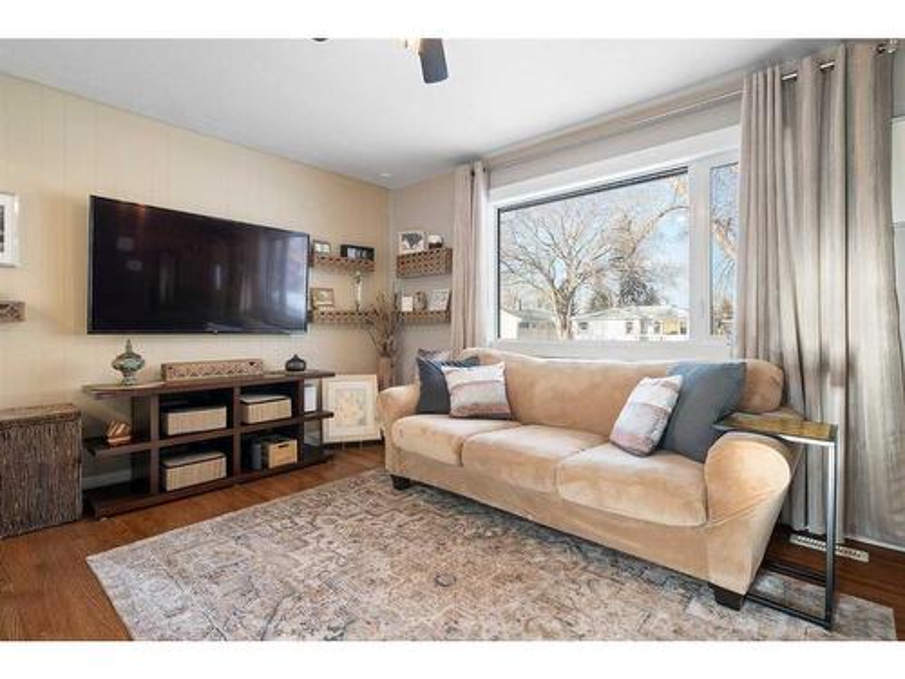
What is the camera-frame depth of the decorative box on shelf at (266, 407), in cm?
308.2
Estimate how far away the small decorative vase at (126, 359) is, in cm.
263.0
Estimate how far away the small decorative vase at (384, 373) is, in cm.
409.4
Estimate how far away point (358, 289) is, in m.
4.211
